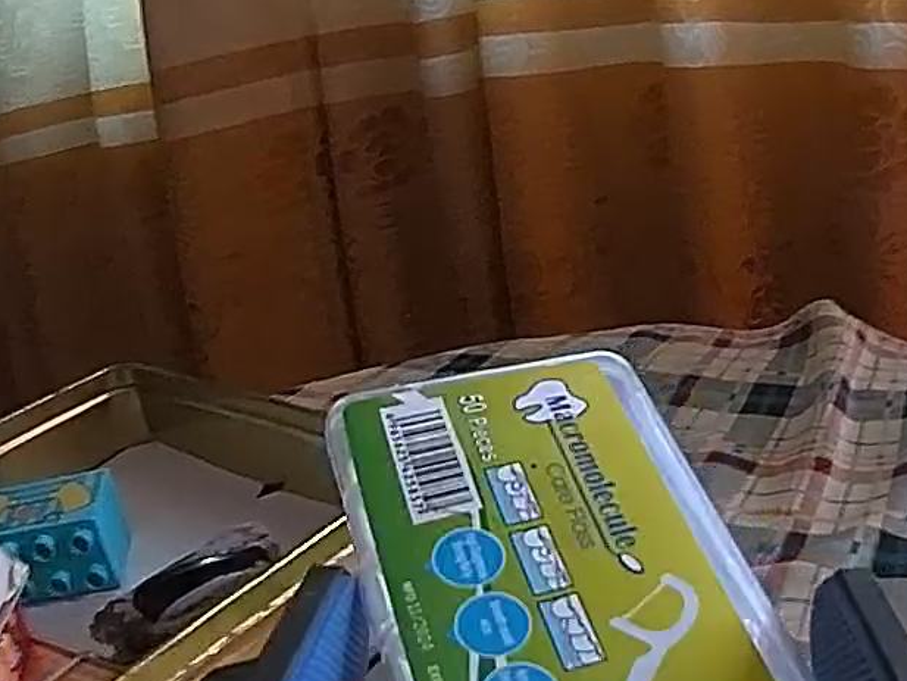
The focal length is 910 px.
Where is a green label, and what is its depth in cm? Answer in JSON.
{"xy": [578, 647], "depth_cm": 10.7}
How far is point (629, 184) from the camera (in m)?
0.73
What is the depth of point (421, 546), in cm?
11.6
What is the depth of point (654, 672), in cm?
10.5
